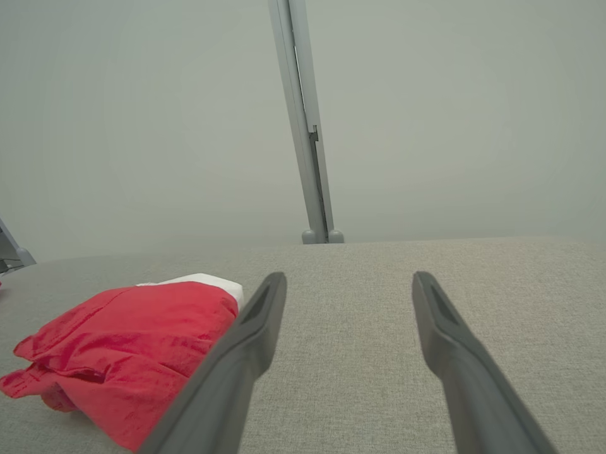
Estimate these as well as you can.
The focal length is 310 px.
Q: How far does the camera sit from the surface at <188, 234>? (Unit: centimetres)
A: Close to 93.9 centimetres.
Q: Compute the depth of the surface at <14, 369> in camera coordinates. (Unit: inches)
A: About 13.6 inches.
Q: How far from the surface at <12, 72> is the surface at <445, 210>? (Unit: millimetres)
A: It comes to 1087 millimetres.
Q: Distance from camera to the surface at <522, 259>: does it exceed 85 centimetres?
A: No
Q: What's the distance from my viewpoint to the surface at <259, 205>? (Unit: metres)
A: Estimated at 0.850 metres.
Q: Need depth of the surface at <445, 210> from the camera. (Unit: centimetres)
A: Close to 72.3 centimetres.
